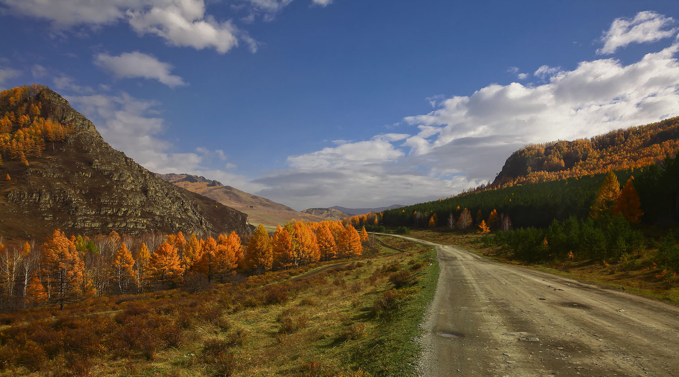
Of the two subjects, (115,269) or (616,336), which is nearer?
(616,336)

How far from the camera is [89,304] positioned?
42562mm

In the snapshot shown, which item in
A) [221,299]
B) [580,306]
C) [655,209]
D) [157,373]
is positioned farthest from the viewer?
[655,209]

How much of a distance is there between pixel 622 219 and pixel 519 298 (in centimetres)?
3194

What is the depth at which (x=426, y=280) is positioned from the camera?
26469 millimetres

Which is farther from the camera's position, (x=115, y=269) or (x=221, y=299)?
(x=115, y=269)

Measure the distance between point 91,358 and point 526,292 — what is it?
2744 centimetres

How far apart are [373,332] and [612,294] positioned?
17219 millimetres

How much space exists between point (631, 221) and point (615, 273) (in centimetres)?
3447

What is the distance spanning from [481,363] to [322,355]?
6.88 meters

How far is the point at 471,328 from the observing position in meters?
12.3

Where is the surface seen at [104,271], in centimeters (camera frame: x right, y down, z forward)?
(-6364, 2257, 7181)

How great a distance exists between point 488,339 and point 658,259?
90.4 ft

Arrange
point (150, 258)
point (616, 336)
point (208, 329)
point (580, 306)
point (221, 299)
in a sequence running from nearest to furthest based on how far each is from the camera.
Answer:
point (616, 336), point (580, 306), point (208, 329), point (221, 299), point (150, 258)

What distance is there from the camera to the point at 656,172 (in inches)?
2109

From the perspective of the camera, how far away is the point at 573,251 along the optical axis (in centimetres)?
3672

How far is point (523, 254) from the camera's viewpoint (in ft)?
149

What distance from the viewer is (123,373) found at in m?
13.0

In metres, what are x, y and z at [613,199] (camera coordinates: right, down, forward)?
(64.09, 2.52, 62.00)

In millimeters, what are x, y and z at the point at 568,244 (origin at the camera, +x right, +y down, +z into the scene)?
(32185, 7858, 37125)

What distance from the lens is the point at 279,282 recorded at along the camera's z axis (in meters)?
46.7

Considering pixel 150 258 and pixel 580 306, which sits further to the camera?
pixel 150 258

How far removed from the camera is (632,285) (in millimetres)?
21219
